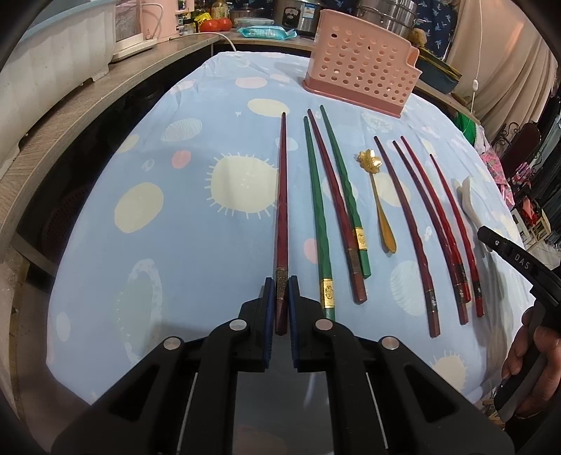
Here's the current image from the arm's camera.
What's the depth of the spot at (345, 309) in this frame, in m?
Approximately 0.131 meters
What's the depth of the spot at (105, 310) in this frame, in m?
Approximately 0.103 meters
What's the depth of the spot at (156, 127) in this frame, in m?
Approximately 0.203 meters
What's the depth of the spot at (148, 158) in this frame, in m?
Approximately 0.176 meters
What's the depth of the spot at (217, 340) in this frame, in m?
Approximately 0.063 meters
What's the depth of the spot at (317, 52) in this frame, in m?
Approximately 0.241 meters
